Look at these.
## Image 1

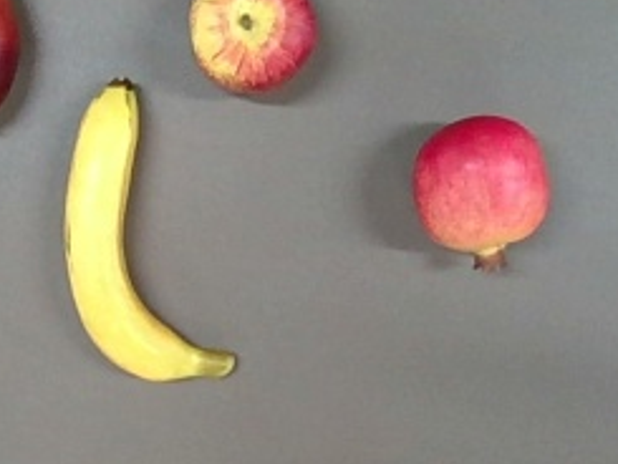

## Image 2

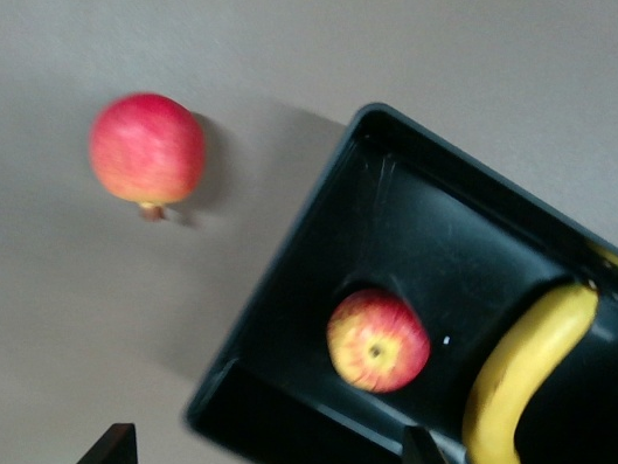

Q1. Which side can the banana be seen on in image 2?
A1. right

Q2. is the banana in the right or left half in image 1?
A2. left

